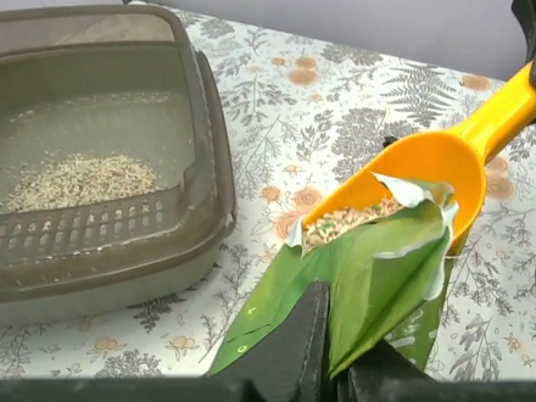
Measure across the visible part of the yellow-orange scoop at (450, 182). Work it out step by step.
Physical span ≈ 5.1 cm
Edge pixels: (413, 135), (476, 214)
Apparent span = √((476 - 413)² + (214 - 135)²) = 101 px
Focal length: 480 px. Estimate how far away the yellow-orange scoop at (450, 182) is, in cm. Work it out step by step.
Depth = focal length × physical span / apparent span = 480 × 5.1 / 101 = 24.2 cm
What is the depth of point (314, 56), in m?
0.69
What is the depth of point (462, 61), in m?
0.72
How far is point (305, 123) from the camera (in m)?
0.58
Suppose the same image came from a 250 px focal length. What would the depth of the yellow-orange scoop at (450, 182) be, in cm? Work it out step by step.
Depth = focal length × physical span / apparent span = 250 × 5.1 / 101 = 12.6 cm
